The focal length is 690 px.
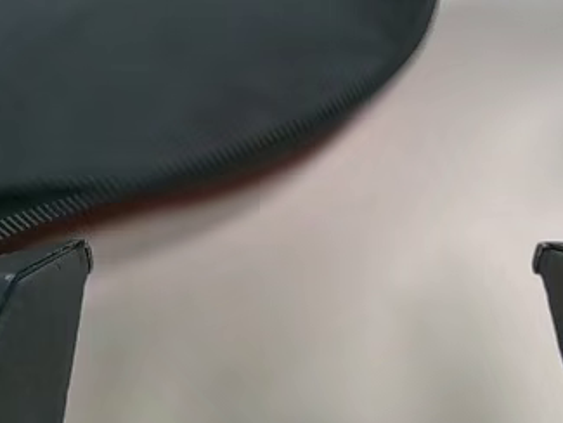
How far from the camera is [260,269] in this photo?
6.35 inches

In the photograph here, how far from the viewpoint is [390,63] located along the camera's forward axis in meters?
0.21

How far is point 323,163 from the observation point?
0.619ft

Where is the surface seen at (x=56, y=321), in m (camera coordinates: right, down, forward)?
(-0.029, 0.014, 0.088)

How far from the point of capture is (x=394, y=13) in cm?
22.6

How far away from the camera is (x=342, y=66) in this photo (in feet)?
0.68

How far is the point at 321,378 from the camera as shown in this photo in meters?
0.14

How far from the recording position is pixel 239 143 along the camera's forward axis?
18.4cm

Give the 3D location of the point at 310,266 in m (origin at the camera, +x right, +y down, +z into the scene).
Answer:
(0.007, 0.013, 0.162)

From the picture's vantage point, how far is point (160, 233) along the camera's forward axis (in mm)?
172

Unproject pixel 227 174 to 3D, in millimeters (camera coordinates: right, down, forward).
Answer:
(-14, -10, 182)

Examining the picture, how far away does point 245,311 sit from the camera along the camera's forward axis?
152 mm
